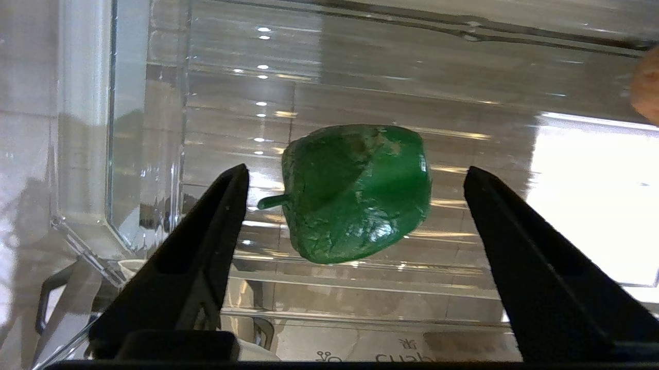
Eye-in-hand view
Give me the range from the camera to point (312, 232).
[a] 275 mm [b] 149 mm
-> [b]
Give me the range from the camera to point (505, 62).
[a] 259 mm [b] 150 mm
-> [a]
Give me the range from the camera to point (557, 43).
[a] 535 mm [b] 2334 mm [c] 1117 mm [d] 256 mm
-> [d]
Give me the range from the camera to point (519, 46).
[a] 176 mm [b] 373 mm [c] 256 mm [d] 120 mm
-> [c]
Give me the range from the camera to point (573, 56).
[a] 257 mm [b] 359 mm [c] 503 mm
-> [a]
Give me the range from the camera to point (394, 74).
[a] 256 mm [b] 134 mm
-> [a]
